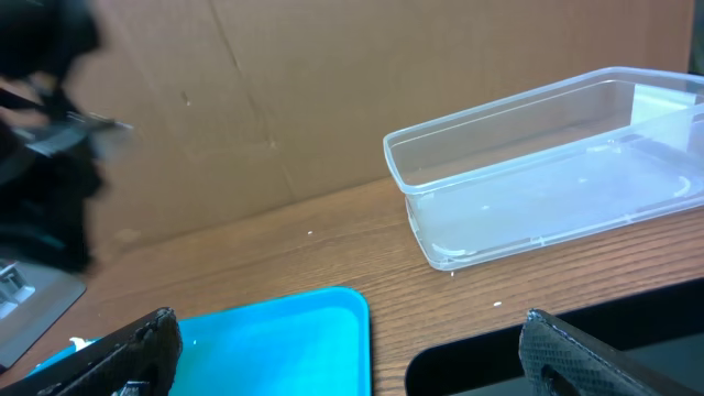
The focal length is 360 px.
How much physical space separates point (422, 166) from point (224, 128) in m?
0.334

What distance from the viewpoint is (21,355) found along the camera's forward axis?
489mm

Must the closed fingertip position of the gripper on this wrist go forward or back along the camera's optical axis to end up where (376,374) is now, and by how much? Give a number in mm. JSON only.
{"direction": "forward", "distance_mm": 199}

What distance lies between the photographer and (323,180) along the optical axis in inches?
25.29

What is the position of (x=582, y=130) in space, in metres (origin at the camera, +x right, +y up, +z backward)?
(0.320, 0.091, -0.485)

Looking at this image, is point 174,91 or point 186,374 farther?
point 174,91

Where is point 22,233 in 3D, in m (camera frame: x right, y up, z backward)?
(-0.210, -0.024, -0.228)

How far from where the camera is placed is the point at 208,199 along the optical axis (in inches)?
26.01

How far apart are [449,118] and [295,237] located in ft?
0.928

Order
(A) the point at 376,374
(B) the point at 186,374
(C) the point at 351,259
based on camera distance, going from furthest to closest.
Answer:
1. (C) the point at 351,259
2. (B) the point at 186,374
3. (A) the point at 376,374

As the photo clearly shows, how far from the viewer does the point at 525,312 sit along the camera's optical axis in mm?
302

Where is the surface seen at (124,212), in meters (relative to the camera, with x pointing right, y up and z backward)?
(-0.427, -0.031, -0.675)

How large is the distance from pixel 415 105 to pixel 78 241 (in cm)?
48.1

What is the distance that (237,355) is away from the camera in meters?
0.359

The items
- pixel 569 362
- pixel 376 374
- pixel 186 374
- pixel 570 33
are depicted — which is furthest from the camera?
pixel 570 33

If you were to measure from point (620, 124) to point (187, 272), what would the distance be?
0.652 m

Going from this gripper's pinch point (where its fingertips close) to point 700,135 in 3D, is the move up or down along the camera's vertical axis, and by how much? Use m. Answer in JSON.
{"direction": "up", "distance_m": 0.090}

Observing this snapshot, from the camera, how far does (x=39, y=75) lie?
22.7 cm

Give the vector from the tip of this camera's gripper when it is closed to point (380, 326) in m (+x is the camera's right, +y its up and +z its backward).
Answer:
(0.030, -0.089, -0.245)

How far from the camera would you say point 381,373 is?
11.55 inches

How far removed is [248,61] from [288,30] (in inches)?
3.11

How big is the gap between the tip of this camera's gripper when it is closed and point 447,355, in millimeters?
185

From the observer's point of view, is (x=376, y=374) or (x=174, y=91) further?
(x=174, y=91)

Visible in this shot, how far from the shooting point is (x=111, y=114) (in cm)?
58.7

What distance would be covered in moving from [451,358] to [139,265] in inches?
23.28

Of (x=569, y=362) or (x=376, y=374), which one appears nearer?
(x=569, y=362)

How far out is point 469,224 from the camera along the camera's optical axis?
0.431m
